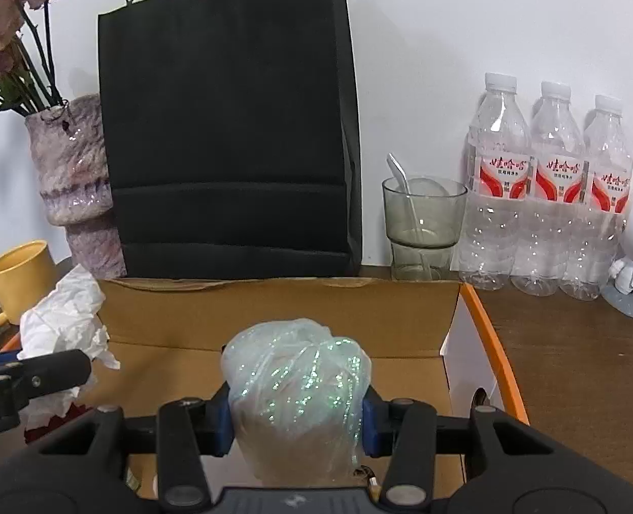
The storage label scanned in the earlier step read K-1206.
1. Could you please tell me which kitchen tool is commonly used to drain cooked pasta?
A colander
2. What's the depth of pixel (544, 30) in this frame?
approx. 11.3 inches
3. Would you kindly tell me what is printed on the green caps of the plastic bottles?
The bottle caps are actually white rather than green, and no printing is visible on them.
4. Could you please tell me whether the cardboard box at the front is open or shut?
Open at the top
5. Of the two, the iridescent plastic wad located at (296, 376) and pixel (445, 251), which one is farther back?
pixel (445, 251)
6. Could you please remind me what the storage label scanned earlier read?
The storage label scanned earlier read K-1206.
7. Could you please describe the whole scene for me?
A black gripper holds a shiny, crinkled plastic bundle over a cardboard box on a brown wooden surface. Behind it are a large black bag, a textured vase with flowers, a grey-tinted glass and a row of clear plastic bottles with red and white labels. A yellow mug and some crumpled white paper are on the left.
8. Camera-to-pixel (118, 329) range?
approx. 12.3 inches
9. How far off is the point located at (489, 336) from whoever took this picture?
approx. 7.8 inches
